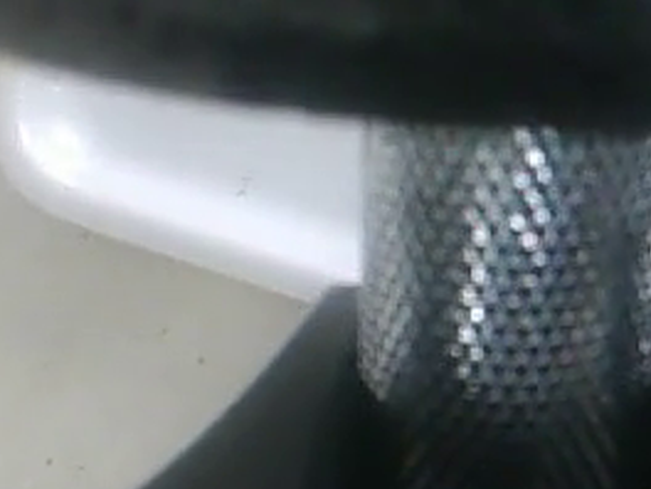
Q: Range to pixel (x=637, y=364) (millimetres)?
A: approx. 95 millimetres
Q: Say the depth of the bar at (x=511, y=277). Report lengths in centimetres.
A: approx. 9.0 centimetres
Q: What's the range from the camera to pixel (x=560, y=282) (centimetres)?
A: approx. 9.0 centimetres
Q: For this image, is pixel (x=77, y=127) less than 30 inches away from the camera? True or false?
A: true
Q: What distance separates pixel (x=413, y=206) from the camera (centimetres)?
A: approx. 9.2 centimetres
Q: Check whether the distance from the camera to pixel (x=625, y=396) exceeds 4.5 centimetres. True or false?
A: true
